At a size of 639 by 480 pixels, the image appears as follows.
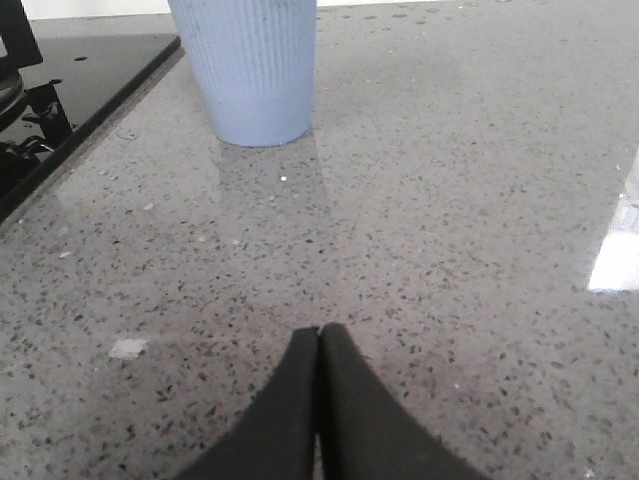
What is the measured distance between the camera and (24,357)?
163 mm

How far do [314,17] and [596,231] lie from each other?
163mm

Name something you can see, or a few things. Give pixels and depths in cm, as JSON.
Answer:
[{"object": "pale blue ribbed cup", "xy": [251, 65], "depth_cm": 23.6}, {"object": "speckled counter", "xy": [449, 200], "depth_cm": 21.9}]

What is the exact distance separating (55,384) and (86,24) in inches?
18.77

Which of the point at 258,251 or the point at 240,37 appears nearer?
the point at 258,251

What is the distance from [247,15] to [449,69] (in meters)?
0.180

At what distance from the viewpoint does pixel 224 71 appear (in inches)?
9.41

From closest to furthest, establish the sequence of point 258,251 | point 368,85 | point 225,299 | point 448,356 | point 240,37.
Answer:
point 448,356 → point 225,299 → point 258,251 → point 240,37 → point 368,85

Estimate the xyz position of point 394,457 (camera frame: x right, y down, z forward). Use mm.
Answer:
(9, 30, 65)

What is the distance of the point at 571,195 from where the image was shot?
0.216 m

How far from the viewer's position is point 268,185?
23.9cm

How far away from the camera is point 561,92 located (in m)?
0.303

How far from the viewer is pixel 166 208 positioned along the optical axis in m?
0.228

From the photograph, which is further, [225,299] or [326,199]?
[326,199]

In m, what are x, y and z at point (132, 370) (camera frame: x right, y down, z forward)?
(-0.060, 0.044, 0.155)

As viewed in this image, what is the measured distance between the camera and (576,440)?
129 mm

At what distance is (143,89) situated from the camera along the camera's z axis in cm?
35.4

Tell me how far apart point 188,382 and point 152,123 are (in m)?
0.203
